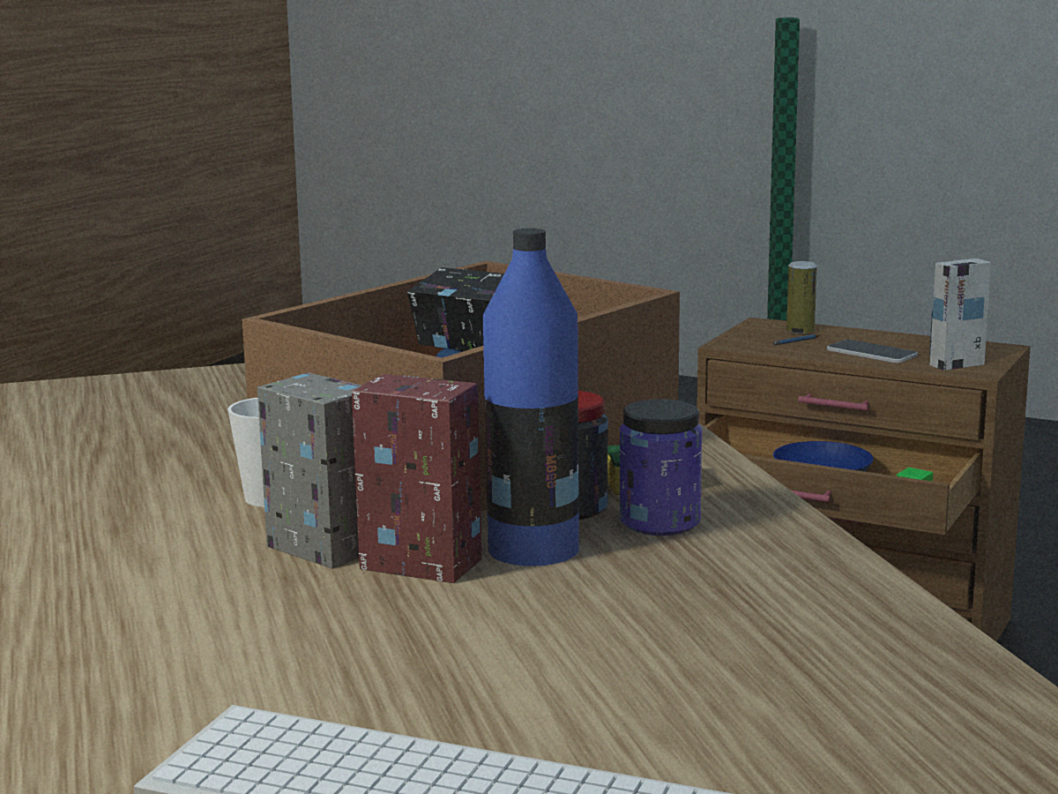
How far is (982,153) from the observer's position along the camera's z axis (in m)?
4.348

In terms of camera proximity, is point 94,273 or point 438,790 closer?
point 438,790

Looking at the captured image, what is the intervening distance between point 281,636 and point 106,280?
11.258ft

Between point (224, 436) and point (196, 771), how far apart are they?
84.8 cm

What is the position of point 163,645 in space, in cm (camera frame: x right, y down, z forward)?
(-30.9, 21.0, 139.6)

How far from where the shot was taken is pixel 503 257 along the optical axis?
5.107 metres

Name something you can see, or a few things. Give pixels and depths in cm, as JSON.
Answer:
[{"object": "jar", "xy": [660, 467], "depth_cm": 160.2}, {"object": "box", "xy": [417, 476], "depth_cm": 150.1}]

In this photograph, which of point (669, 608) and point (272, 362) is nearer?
point (669, 608)

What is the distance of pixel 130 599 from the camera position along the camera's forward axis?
149.1 cm

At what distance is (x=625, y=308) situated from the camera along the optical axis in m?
1.832

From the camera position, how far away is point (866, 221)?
454.1cm

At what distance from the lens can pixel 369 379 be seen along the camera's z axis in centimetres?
169.0

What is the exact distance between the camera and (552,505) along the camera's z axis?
1543 mm

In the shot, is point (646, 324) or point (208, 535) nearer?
point (208, 535)

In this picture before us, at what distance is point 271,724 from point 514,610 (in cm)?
30.2

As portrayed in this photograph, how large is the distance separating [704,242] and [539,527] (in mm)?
3324

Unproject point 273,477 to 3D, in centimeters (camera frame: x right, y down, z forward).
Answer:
(-24.4, 7.7, 158.1)

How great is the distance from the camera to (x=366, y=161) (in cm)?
525.5
